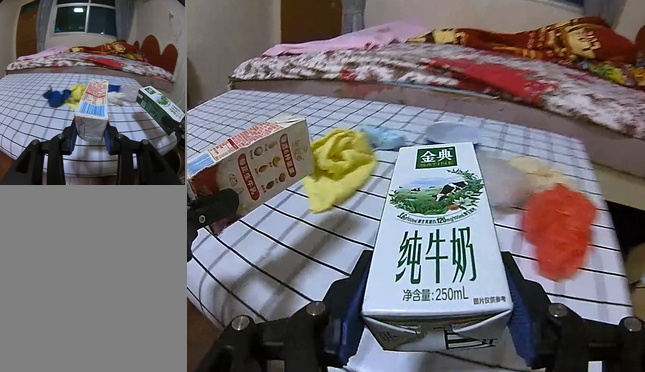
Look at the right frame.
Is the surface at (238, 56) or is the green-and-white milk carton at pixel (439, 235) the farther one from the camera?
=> surface at (238, 56)
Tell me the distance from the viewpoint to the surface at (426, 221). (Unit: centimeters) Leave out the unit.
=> 12.0
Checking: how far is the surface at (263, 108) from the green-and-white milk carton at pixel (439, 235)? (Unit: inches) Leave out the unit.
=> 26.9
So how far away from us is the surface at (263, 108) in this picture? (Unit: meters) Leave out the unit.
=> 0.605
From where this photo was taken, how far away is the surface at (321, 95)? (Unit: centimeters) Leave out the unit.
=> 74.0
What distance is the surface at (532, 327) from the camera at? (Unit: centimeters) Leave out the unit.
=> 6.5
